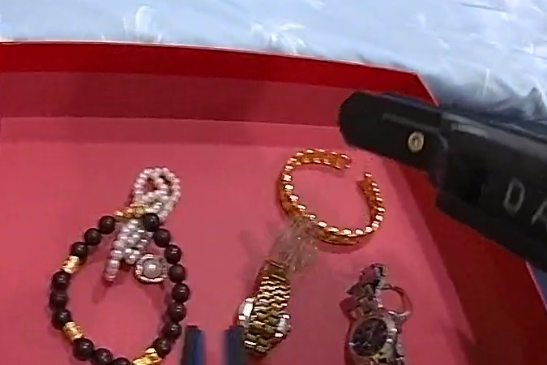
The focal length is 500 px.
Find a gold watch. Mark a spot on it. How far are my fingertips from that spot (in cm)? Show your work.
Where the fingertips would meet: at (213, 340), depth ≈ 13.1 cm
Gold watch: at (265, 321), depth ≈ 20.1 cm
Forward = object depth − fingertip depth = 20.1 − 13.1 = 7.0 cm
Right of the fingertips ≈ 2.1 cm
Down from the fingertips ≈ 1.1 cm
Distance = √(forward² + right² + down²) = √(7.0² + 2.1² + 1.1²) = 7.4 cm
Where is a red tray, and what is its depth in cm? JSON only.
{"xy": [67, 123], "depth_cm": 25.3}
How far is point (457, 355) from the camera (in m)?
0.219
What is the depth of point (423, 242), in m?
0.259
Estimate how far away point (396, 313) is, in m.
0.224
